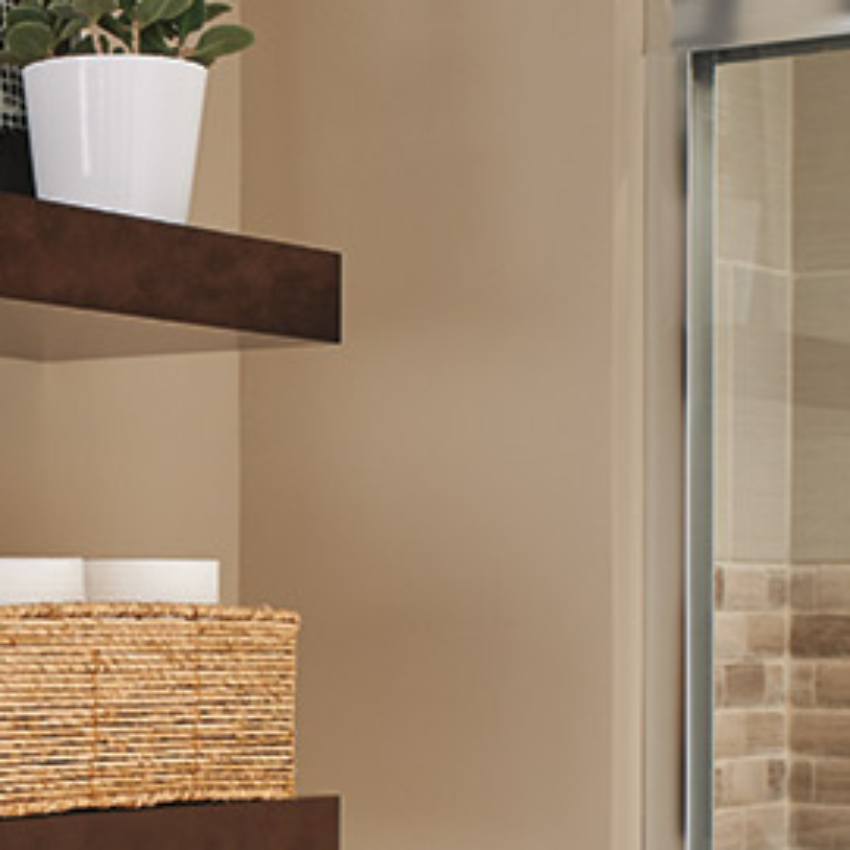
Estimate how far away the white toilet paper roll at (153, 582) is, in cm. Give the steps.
Edge pixels: (84, 580), (220, 583)
True span ≈ 9.5 cm
Apparent span = √((220 − 84)² + (583 − 580)²) = 136 px
Focal length ≈ 2750 px
Depth = focal length × true span / apparent span = 2750 × 9.5 / 136 = 192.1 cm
